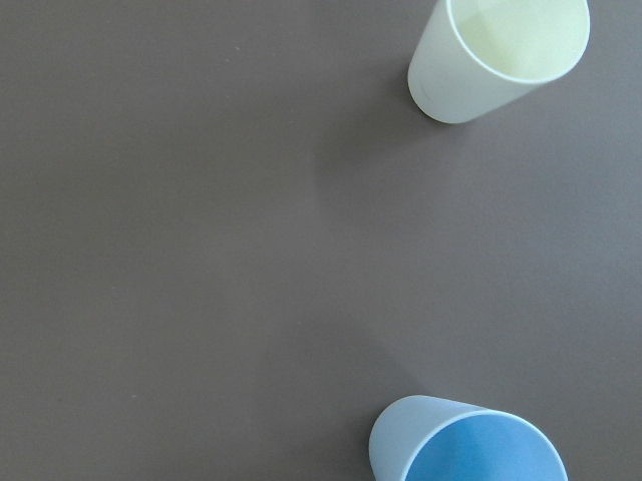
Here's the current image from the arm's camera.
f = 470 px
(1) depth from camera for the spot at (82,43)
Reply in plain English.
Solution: The z-distance from the camera to the spot at (82,43) is 27.1 cm.
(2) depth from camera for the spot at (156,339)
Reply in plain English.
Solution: The z-distance from the camera to the spot at (156,339) is 25.8 cm.
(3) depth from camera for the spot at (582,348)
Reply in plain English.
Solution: The z-distance from the camera to the spot at (582,348) is 30.0 cm.
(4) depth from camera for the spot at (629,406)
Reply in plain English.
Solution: The z-distance from the camera to the spot at (629,406) is 30.1 cm.
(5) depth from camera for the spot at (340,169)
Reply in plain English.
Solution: The z-distance from the camera to the spot at (340,169) is 28.8 cm.
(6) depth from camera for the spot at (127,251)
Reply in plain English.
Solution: The z-distance from the camera to the spot at (127,251) is 26.1 cm.
